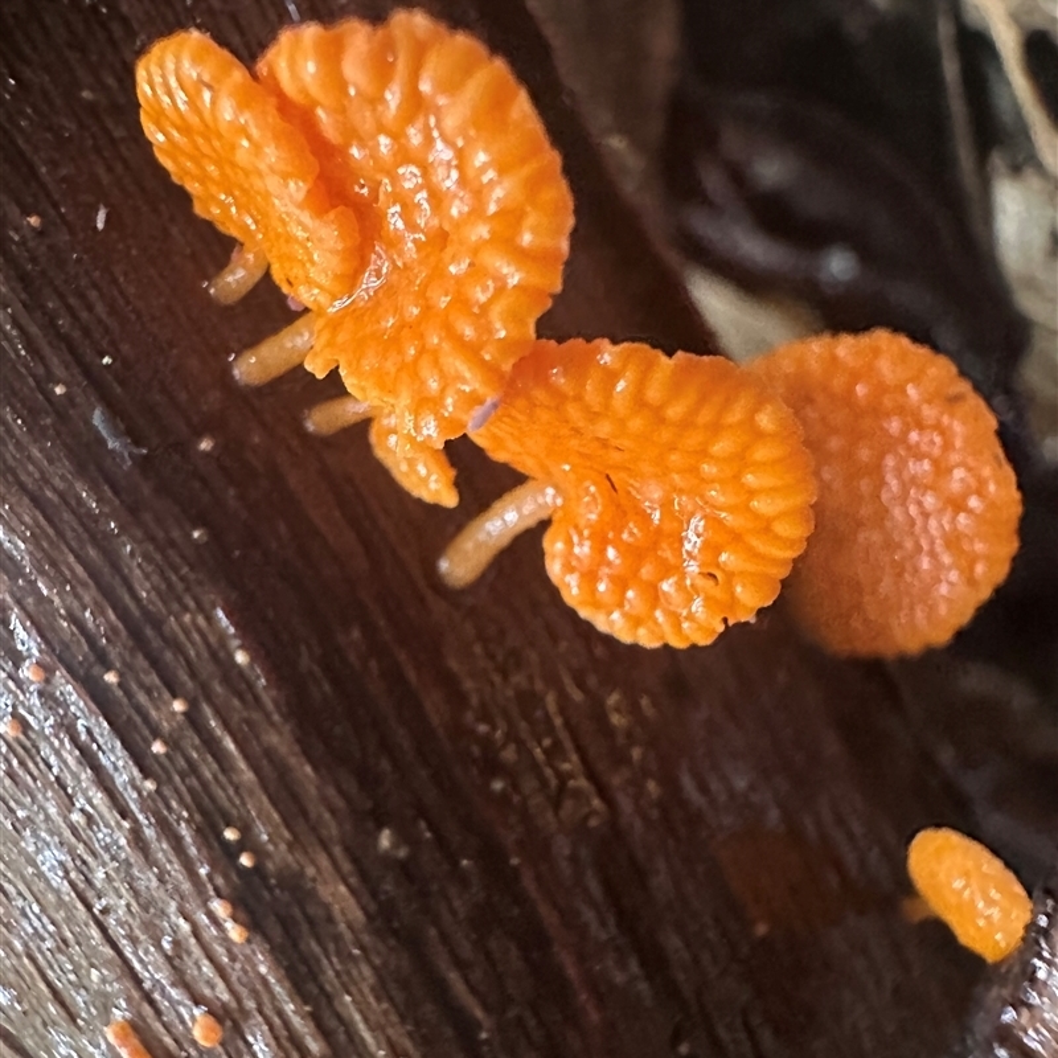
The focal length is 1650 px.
Distance of the mushroom stem seen at (496, 532) from the lens in cm? Return JSON. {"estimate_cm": 6.5}
The orange mushroom seen at (376, 213) — depth in cm? Return JSON. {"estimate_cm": 5.8}
Kindly provide the distance between the spot at pixel (909, 49) and the pored mushroom cap seen at (657, 486). (in cm) Return JSON. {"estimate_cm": 3.0}
So how far away from us is the pored mushroom cap seen at (657, 486) in this picture in cm? Return JSON. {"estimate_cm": 6.0}
Say the depth of the spot at pixel (909, 49). (in cm) Return JSON. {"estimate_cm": 7.8}
How much distance separates the camera from the spot at pixel (680, 849) in cm? Return JSON. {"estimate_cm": 6.6}
Taking 10 centimeters as the threshold, is the spot at pixel (168, 533) beyond it from the camera? Return JSON. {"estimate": false}
distance camera the spot at pixel (839, 618)
(in cm) Return JSON. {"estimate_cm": 7.0}
